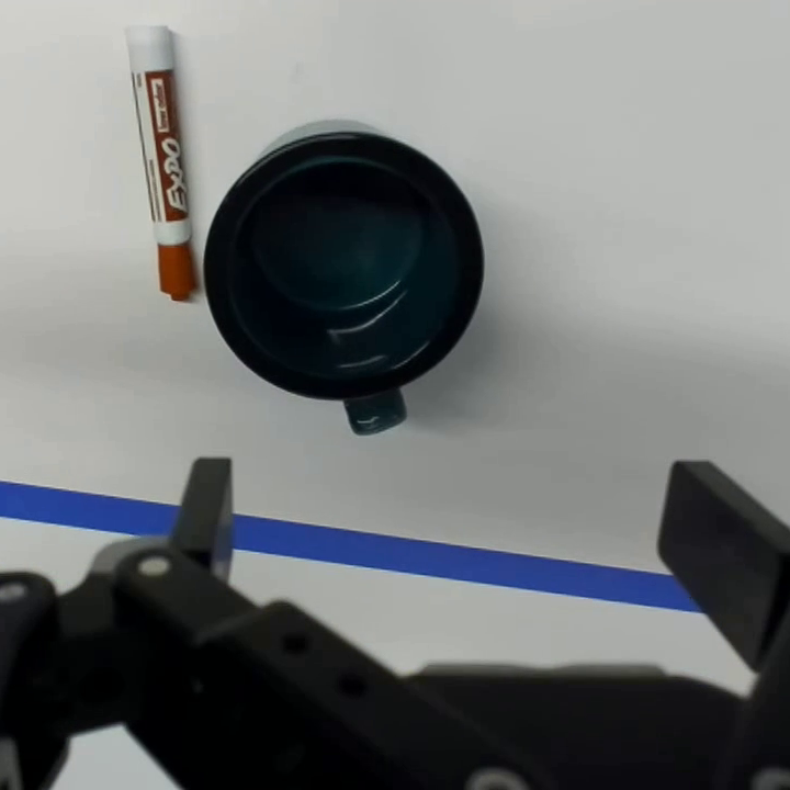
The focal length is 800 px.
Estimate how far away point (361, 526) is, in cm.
45.6
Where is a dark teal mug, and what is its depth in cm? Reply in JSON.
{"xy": [343, 248], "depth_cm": 35.9}
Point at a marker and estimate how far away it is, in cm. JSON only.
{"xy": [148, 40], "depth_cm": 34.4}
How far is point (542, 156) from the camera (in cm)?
36.9
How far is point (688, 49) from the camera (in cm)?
35.1
